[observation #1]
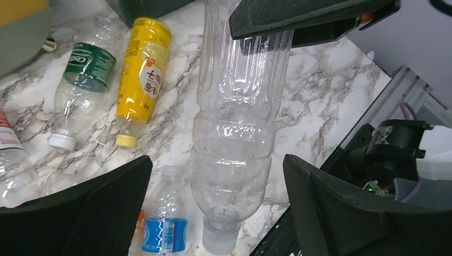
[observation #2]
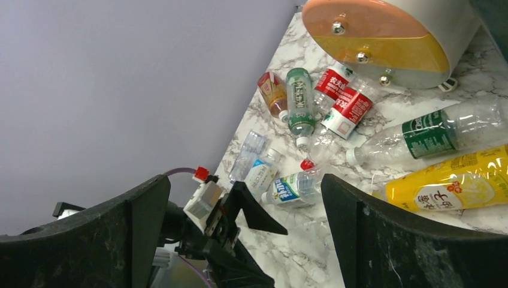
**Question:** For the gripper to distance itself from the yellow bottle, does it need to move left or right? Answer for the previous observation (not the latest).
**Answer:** right

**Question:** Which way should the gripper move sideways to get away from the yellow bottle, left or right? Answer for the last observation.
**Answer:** left

